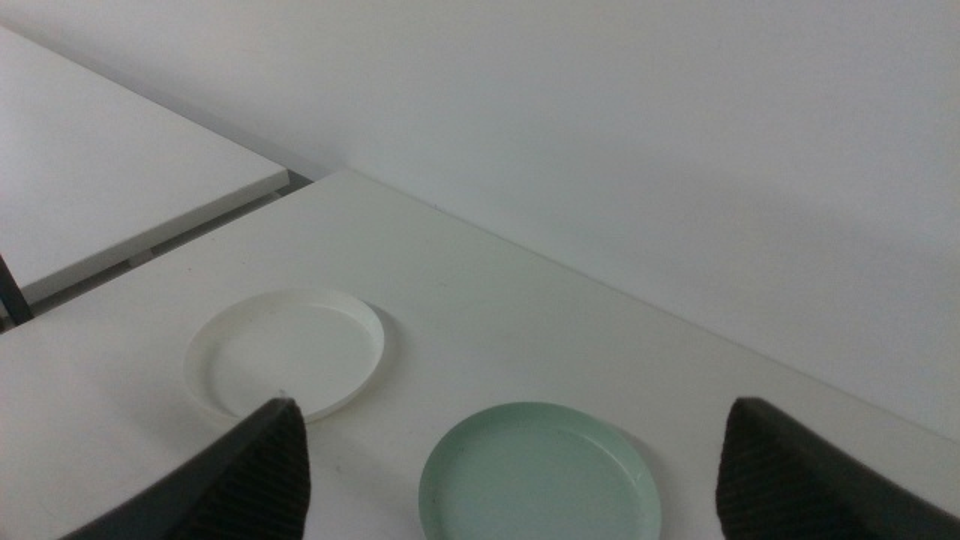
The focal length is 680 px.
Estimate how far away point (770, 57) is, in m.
0.55
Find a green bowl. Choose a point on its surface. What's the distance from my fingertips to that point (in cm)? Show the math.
Where the fingertips would meet: at (511, 456), depth ≈ 11.9 cm
Green bowl: at (542, 480), depth ≈ 55.6 cm
Forward = object depth - fingertip depth = 55.6 - 11.9 = 43.7 cm
Right of the fingertips ≈ 5.2 cm
Down from the fingertips ≈ 13.8 cm
Distance = √(forward² + right² + down²) = √(43.7² + 5.2² + 13.8²) = 46.1 cm
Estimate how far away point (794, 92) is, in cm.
55.3
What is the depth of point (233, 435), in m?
0.10
